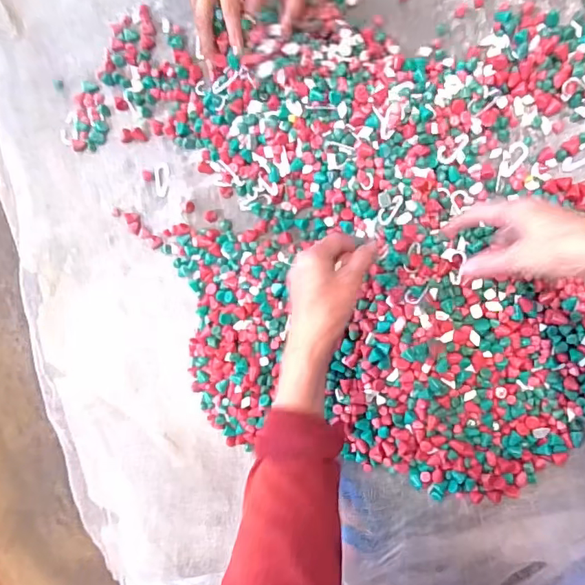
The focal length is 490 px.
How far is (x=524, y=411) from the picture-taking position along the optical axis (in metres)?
0.483

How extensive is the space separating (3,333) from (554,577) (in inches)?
34.23

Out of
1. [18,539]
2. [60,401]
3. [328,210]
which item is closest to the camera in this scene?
[328,210]

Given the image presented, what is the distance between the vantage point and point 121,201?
0.646m

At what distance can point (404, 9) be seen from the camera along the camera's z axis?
21.16 inches

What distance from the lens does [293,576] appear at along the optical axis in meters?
0.317

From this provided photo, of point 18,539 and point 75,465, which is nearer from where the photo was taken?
point 75,465

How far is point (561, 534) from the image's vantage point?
0.441m

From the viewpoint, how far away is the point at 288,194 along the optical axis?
0.579 m

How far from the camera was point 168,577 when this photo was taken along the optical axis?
55.2 centimetres

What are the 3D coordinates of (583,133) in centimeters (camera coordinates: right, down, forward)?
(29.6, -16.0, 46.7)

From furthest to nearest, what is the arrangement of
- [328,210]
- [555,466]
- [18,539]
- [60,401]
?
[18,539]
[60,401]
[328,210]
[555,466]

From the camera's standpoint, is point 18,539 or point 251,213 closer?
point 251,213

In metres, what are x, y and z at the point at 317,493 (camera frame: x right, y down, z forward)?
(0.021, 0.147, 0.349)

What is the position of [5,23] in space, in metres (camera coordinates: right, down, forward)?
(-0.318, -0.304, 0.670)

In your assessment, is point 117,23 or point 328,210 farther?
point 117,23

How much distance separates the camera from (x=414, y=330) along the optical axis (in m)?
0.503

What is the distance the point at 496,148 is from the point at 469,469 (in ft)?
1.119

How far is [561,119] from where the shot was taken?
0.478m

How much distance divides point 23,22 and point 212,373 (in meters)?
0.461

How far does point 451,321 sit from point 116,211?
16.47 inches

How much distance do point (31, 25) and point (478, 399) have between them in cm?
66.6

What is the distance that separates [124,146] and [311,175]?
235 millimetres
